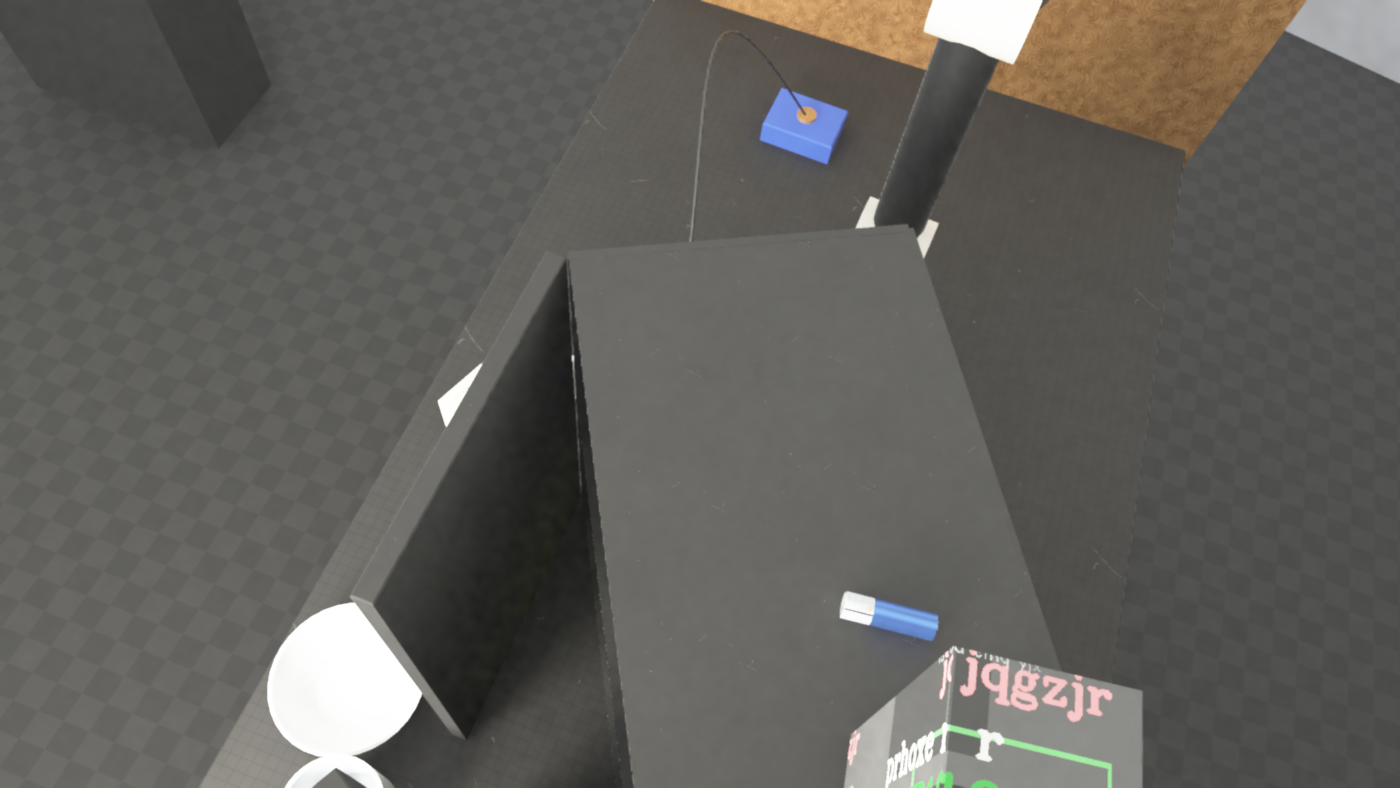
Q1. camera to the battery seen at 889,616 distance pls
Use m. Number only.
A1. 0.518

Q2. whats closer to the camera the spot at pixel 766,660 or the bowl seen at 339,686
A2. spot at pixel 766,660

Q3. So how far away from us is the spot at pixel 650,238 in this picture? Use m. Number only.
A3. 1.138

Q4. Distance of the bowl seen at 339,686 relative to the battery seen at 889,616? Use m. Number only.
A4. 0.560

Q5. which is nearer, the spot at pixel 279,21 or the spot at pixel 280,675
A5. spot at pixel 280,675

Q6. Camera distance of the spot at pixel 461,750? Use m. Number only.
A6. 0.852

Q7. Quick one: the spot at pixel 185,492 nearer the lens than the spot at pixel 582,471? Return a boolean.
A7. False

